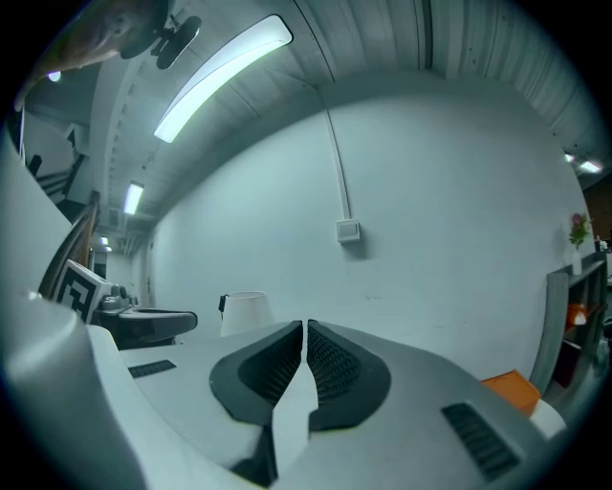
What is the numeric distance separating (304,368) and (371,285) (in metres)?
0.460

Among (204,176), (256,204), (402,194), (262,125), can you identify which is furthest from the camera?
(204,176)

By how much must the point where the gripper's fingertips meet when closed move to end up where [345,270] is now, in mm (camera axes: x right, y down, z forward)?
(163, 40, 456)

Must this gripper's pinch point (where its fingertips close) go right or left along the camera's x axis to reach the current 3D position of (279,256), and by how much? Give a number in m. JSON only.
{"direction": "left", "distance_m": 0.126}

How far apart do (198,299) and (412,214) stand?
1.526 metres

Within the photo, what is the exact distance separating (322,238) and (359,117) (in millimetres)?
724

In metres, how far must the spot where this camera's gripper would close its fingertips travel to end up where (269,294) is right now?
0.650

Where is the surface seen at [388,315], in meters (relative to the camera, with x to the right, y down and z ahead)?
(0.306, 0.255, 0.467)

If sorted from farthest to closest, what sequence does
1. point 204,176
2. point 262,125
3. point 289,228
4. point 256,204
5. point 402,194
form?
point 204,176, point 262,125, point 256,204, point 289,228, point 402,194

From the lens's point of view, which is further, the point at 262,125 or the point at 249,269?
the point at 262,125

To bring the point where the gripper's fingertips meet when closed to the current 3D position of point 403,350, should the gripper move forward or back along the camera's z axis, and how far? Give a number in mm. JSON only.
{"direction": "back", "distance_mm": 47}

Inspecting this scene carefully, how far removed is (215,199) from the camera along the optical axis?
1.057 metres

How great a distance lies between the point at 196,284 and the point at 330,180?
1294 mm

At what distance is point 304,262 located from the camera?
64.4cm

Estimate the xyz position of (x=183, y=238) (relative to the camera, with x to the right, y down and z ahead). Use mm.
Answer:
(-1324, -90, 1269)

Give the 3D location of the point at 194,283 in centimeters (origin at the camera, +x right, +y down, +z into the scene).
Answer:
(-97.9, 32.0, 105.7)

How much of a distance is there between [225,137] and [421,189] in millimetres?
1734

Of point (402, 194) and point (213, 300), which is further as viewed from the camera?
point (213, 300)

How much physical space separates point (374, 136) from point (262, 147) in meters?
0.753

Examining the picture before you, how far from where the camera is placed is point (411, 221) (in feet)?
1.560

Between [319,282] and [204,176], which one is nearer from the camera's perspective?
[319,282]

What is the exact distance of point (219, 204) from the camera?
3.345 ft

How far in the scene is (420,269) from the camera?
1.453 ft

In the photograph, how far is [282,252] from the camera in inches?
27.58

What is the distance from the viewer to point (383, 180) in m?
0.536

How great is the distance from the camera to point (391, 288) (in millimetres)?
479

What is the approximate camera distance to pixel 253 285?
2.470ft
